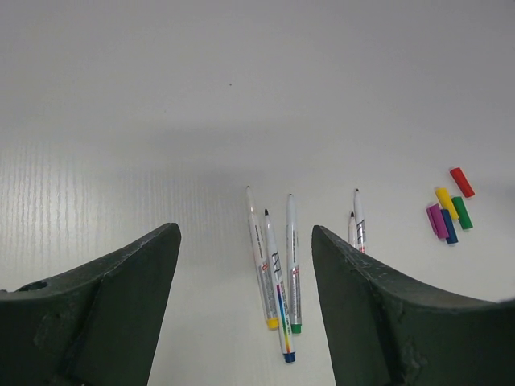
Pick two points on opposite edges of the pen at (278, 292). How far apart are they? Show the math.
Actual size ≈ 13.4 cm
Edge pixels: (267, 210), (289, 362)
Size in the image = √((289 − 267)² + (362 − 210)²) = 154 px
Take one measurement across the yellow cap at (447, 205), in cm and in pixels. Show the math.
Actual size ≈ 4.2 cm
Edge pixels: (439, 188), (454, 220)
Size in the image = √((454 − 439)² + (220 − 188)²) = 35 px
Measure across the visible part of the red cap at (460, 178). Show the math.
Actual size ≈ 4.2 cm
Edge pixels: (454, 168), (471, 196)
Size in the image = √((471 − 454)² + (196 − 168)²) = 33 px
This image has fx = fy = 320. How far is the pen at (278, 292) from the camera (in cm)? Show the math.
Distance from the camera = focal length × actual size ÷ size in the image = 320 × 13.4 ÷ 154 = 27.8 cm
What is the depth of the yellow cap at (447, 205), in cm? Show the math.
Distance from the camera = focal length × actual size ÷ size in the image = 320 × 4.2 ÷ 35 = 38.4 cm
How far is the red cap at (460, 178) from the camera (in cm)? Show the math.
Distance from the camera = focal length × actual size ÷ size in the image = 320 × 4.2 ÷ 33 = 40.7 cm
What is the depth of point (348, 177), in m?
0.356
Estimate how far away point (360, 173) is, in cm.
36.4
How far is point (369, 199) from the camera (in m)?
0.355
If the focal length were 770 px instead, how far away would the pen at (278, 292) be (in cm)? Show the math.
Distance from the camera = focal length × actual size ÷ size in the image = 770 × 13.4 ÷ 154 = 67.0 cm
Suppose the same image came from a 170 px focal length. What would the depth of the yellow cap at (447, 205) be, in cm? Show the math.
Distance from the camera = focal length × actual size ÷ size in the image = 170 × 4.2 ÷ 35 = 20.4 cm
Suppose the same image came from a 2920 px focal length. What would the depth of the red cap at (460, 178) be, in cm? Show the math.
Distance from the camera = focal length × actual size ÷ size in the image = 2920 × 4.2 ÷ 33 = 371.6 cm
